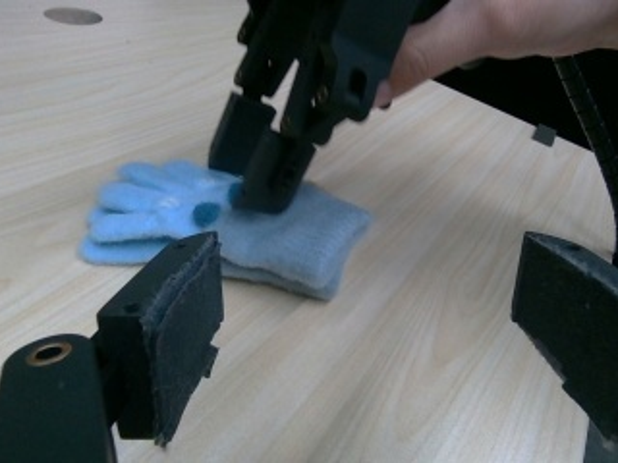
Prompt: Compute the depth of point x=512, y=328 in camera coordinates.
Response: 215 mm

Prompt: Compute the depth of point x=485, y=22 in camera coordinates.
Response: 157 mm

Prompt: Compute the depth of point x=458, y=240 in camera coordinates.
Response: 264 mm

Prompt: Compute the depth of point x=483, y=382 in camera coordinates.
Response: 188 mm

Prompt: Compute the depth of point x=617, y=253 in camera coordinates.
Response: 272 mm

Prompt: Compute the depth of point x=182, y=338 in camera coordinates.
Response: 79 mm

